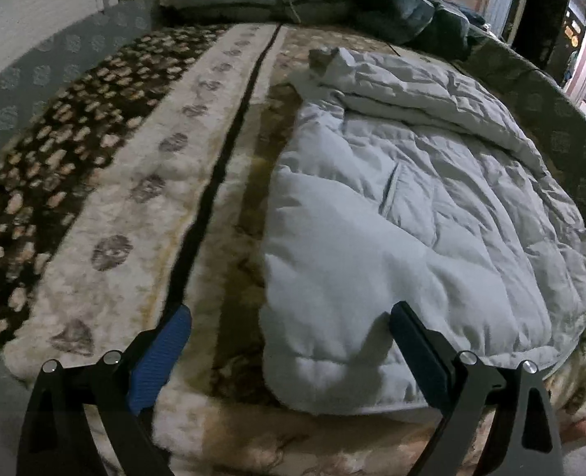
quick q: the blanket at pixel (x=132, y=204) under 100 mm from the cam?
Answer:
no
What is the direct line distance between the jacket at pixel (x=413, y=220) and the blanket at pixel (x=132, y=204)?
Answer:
283 mm
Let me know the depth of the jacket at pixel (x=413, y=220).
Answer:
174 mm
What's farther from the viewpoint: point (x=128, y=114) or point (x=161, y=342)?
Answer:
point (x=128, y=114)
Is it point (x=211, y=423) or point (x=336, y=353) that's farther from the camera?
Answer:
point (x=211, y=423)
